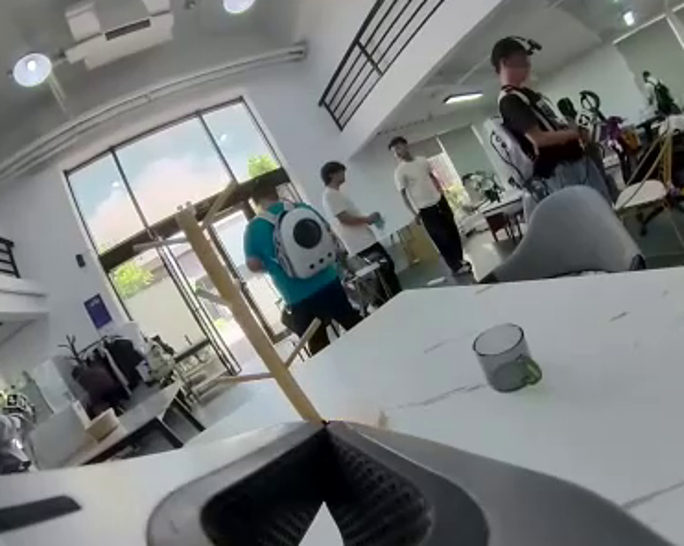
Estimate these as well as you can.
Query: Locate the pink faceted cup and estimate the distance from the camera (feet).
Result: I don't see the pink faceted cup anywhere in the frame.
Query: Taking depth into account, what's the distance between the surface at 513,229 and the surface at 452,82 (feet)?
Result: It's about 7.9 feet.
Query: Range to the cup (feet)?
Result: Approximately 0.8 feet.
